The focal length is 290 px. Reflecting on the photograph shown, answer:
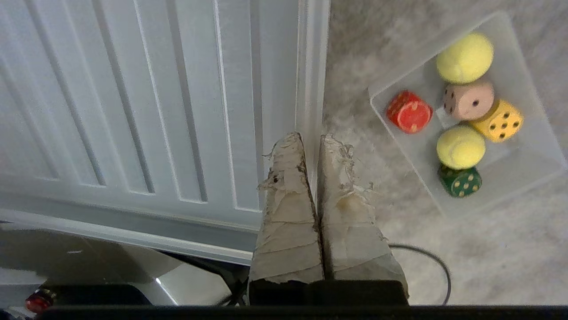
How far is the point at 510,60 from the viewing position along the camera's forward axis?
349mm

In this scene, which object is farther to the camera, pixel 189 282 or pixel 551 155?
pixel 189 282

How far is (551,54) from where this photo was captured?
40.9 cm

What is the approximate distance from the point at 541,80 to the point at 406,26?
0.224m

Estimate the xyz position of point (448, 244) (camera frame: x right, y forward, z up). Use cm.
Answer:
(33.0, 57.6, -16.6)

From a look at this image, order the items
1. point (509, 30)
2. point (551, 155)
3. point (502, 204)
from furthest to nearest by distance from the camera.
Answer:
point (502, 204) → point (551, 155) → point (509, 30)

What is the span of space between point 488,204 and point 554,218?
0.217 metres

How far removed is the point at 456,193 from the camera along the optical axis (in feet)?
1.520

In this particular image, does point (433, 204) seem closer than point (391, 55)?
No

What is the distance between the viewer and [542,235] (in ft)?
1.825

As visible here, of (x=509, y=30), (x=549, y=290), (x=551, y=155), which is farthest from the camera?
(x=549, y=290)

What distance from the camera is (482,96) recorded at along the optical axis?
0.389m

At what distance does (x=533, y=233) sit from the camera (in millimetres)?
554

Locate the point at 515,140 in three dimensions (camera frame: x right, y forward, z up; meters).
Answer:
(0.377, 0.465, 0.034)

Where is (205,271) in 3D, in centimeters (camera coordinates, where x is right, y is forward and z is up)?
(-18.0, 64.5, -24.8)

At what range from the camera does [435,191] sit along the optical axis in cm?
49.3

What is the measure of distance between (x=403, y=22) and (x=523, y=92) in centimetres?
18.0

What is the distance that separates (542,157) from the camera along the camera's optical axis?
434mm

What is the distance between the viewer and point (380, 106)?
0.450 metres

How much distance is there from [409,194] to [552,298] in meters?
0.445

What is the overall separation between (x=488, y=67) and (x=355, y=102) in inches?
7.01

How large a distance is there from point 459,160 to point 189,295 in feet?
2.125
